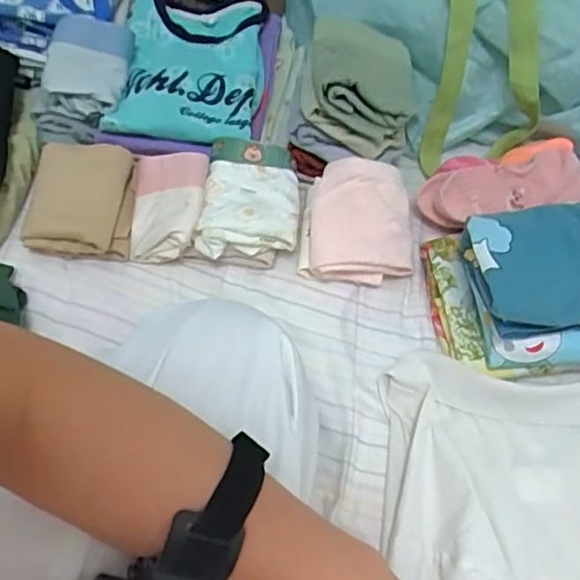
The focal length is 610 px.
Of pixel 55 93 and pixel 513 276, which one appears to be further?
pixel 55 93

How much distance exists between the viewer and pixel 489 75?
0.590m

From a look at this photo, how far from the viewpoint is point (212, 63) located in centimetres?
62.7

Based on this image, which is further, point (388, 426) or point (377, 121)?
point (377, 121)

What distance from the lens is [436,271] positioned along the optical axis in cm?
52.7

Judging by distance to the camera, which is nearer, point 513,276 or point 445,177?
point 513,276

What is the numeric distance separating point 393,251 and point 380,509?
21.0 cm

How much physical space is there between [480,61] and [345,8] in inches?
5.85

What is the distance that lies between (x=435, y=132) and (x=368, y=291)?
0.603 feet

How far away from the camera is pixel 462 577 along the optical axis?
0.399 meters

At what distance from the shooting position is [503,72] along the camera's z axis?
590mm

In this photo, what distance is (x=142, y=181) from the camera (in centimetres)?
57.0

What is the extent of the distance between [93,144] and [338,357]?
0.324 meters

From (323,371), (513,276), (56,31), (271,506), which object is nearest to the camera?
(271,506)

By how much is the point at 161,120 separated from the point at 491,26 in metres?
0.323

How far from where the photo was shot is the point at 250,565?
29.4 cm

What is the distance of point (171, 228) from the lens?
0.530m

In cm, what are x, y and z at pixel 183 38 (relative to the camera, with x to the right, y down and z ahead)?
(-11.5, -27.1, 65.4)

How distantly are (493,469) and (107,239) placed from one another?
1.250 ft

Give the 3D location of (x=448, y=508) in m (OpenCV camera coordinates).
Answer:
(0.112, 0.154, 0.427)

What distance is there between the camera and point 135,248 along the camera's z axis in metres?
0.558

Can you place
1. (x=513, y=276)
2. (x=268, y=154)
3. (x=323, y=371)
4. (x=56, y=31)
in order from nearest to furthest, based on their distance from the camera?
(x=513, y=276) → (x=323, y=371) → (x=268, y=154) → (x=56, y=31)

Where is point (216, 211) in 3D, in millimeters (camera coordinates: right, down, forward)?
(-66, -70, 547)
